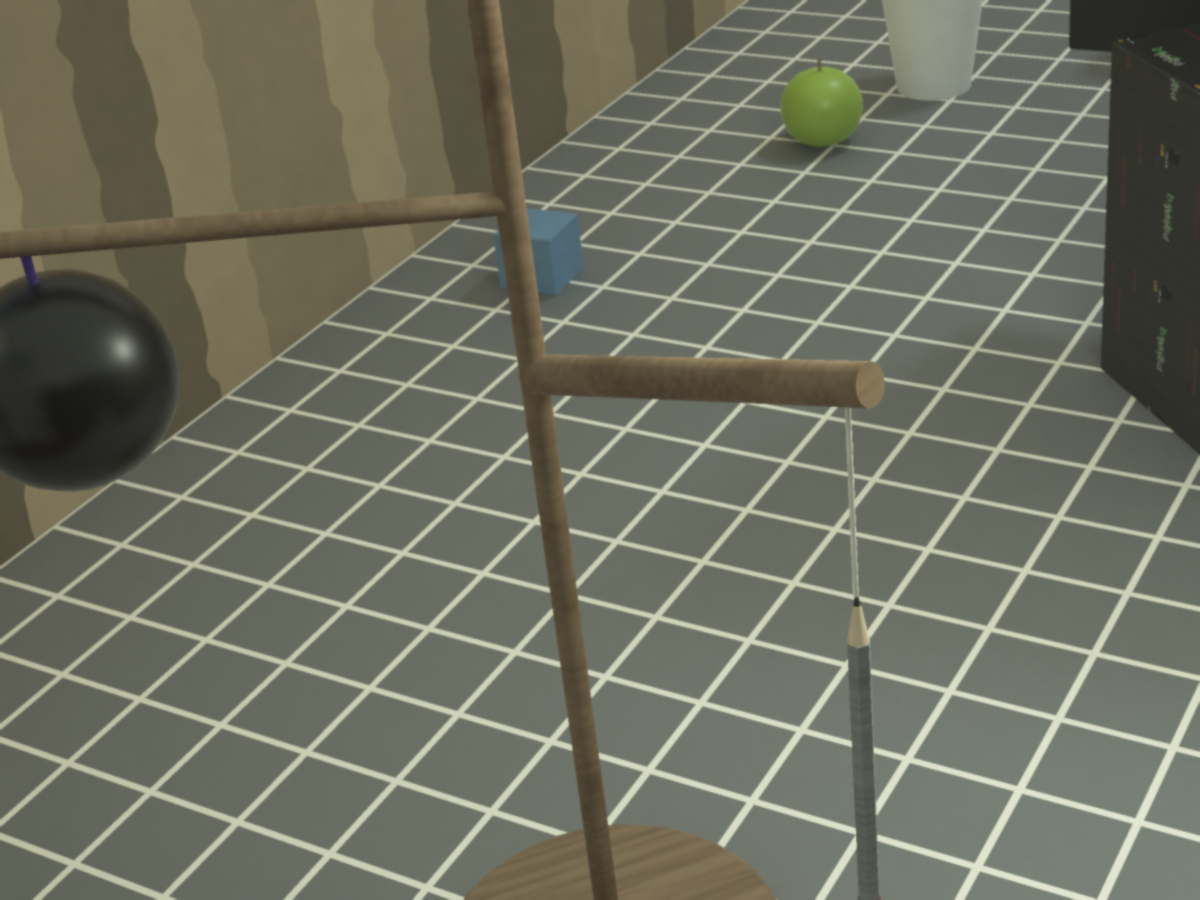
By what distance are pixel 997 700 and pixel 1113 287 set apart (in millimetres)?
307

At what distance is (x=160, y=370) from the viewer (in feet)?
1.904

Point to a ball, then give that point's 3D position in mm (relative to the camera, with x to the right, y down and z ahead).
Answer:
(81, 380), at (-148, -20, 561)

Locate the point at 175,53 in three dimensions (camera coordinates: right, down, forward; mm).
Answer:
(-243, -227, 1129)

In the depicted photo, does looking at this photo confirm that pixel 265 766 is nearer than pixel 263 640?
Yes

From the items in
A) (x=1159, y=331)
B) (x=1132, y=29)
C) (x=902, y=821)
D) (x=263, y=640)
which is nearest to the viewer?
(x=902, y=821)

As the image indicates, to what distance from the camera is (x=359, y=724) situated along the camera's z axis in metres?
0.933

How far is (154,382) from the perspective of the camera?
0.577 metres

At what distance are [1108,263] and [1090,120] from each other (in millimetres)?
381

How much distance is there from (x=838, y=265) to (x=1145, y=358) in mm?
259

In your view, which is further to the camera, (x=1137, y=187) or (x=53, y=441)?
(x=1137, y=187)

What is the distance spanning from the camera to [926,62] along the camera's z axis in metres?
1.493

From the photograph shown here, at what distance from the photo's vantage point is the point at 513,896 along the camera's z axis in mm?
805

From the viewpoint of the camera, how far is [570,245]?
4.266 feet

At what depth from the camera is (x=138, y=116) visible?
3.649 feet

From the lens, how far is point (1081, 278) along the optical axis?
1.240m

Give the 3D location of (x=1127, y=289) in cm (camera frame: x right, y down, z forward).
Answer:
(29.1, -8.9, 108.8)

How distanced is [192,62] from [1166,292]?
563 millimetres
